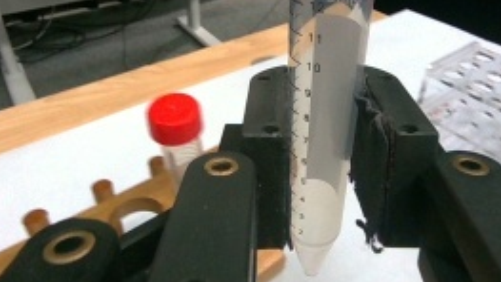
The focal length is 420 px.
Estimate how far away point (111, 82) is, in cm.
45.3
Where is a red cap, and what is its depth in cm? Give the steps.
Location: (174, 111)
Edge pixels: (150, 124), (198, 114)
Span in the image = sqrt((198 - 150)^2 + (124 - 114)^2) = 49 px
Real span ≈ 1.8 cm
Distance = focal length * real span / span in the image = 420 * 1.8 / 49 = 15.4 cm
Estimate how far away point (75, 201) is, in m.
0.288
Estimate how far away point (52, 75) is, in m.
1.561
